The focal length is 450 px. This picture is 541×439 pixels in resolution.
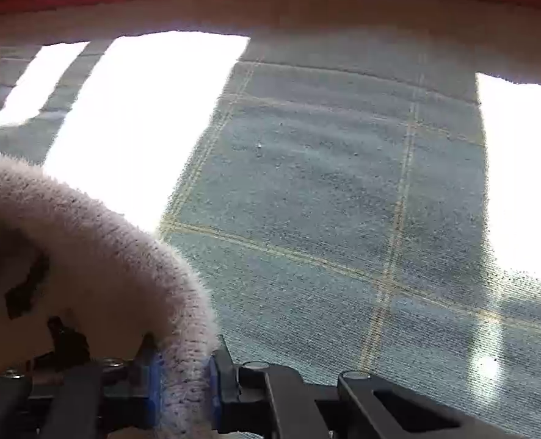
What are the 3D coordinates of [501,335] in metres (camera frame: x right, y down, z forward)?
(0.143, 0.067, 0.245)

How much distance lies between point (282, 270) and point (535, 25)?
0.438 meters

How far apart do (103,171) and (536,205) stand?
35.0 cm

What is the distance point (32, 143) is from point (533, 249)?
45.9cm

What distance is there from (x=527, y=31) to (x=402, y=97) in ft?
0.737

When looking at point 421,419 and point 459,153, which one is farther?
point 459,153

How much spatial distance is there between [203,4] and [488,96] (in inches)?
14.49

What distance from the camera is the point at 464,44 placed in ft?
1.383

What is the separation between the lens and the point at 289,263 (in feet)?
0.950

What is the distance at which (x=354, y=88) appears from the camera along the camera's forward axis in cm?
39.1

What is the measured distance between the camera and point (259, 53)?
446mm

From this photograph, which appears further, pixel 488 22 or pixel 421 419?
pixel 488 22

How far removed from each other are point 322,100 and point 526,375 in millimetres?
271

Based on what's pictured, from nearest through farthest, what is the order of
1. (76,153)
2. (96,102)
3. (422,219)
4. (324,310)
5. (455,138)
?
(324,310) < (422,219) < (455,138) < (76,153) < (96,102)

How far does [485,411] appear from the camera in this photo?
0.712 ft

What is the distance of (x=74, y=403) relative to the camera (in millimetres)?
71

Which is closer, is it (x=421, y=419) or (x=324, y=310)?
(x=421, y=419)

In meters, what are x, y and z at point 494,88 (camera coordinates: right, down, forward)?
(0.214, -0.121, 0.376)

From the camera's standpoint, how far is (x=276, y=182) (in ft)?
1.093

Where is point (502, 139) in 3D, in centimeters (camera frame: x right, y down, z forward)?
(19.4, -6.6, 33.7)

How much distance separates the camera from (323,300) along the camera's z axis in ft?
0.884

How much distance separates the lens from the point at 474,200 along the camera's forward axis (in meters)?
0.304

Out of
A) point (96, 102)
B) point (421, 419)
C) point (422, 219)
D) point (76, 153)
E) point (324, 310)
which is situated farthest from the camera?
point (96, 102)
